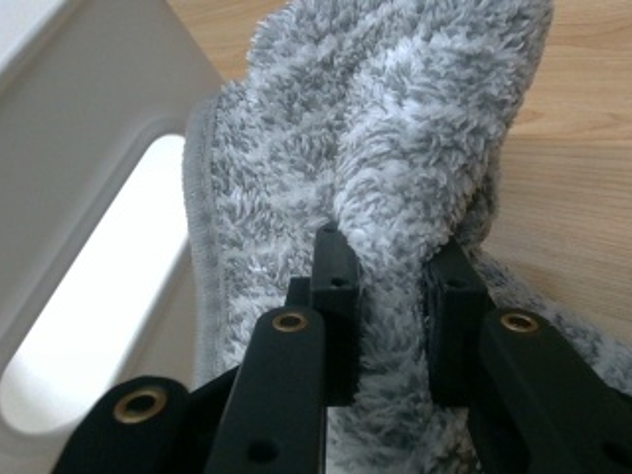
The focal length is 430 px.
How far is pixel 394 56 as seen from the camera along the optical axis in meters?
0.095

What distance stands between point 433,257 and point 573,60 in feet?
0.628

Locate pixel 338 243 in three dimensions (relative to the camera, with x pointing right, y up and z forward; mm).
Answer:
(5, -2, 94)

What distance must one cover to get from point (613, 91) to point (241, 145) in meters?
0.176

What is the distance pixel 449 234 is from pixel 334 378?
39 mm

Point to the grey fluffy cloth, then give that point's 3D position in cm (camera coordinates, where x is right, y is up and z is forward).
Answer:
(384, 149), at (1.5, 1.9, 9.3)

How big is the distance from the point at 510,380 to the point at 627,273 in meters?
0.124

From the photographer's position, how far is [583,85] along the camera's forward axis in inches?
7.95

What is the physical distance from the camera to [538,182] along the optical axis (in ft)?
0.609

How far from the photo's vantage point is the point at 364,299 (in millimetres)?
88

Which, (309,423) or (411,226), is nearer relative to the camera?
(309,423)

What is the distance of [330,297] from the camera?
79 mm

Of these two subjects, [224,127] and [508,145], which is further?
[508,145]

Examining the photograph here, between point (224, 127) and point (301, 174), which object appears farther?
point (224, 127)

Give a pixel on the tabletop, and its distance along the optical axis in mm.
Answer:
(631, 198), 163 mm

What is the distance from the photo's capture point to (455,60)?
90 mm

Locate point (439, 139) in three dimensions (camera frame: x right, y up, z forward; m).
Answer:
(0.027, 0.021, 0.091)

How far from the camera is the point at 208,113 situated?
0.155 m

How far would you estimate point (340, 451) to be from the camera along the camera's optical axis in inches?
3.43
